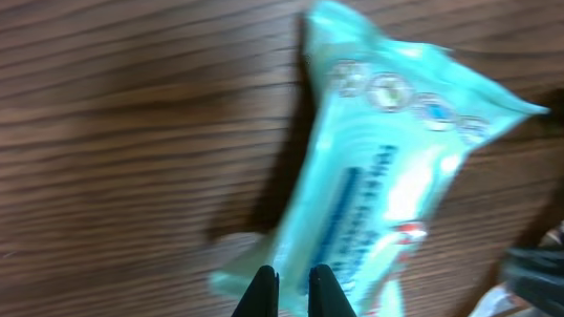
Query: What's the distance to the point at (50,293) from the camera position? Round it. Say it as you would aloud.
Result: Fifteen centimetres
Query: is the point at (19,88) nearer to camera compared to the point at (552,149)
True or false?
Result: True
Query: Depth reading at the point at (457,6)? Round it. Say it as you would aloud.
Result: Fifteen centimetres
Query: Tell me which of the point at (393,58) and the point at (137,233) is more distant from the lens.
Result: The point at (137,233)
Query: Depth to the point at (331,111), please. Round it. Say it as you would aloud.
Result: Eleven centimetres
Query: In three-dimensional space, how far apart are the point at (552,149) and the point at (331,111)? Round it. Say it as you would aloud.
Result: Fourteen centimetres
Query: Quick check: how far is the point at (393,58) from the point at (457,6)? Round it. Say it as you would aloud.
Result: Six centimetres
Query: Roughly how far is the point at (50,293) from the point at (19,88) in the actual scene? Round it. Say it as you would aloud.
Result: Nine centimetres
